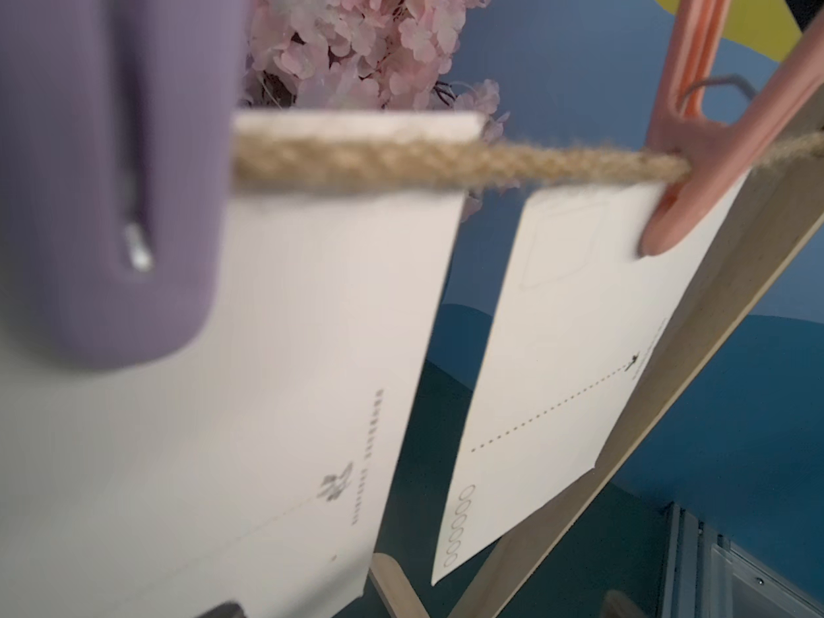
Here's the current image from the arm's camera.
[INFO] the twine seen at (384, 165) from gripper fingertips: 82 mm
